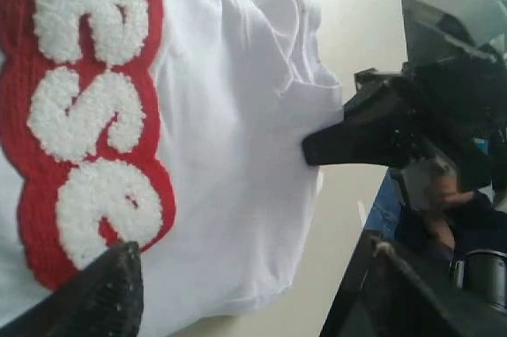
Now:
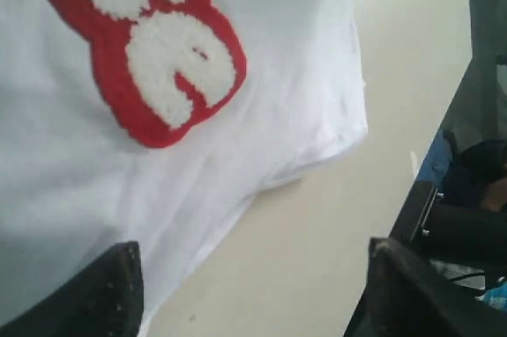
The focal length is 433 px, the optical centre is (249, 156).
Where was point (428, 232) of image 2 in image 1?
hidden
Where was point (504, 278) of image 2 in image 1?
hidden
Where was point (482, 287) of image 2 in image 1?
hidden
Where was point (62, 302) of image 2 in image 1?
on the gripper
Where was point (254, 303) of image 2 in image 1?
out of view
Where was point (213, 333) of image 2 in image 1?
out of view
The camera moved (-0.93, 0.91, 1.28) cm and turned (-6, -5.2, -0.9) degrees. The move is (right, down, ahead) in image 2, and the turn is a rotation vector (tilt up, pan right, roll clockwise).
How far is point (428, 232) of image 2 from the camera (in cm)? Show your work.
Same point in image 1: hidden, so can't triangulate
Estimated depth: about 51.4 cm
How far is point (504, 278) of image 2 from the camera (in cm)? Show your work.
Same point in image 1: hidden, so can't triangulate
Estimated depth: about 48.6 cm
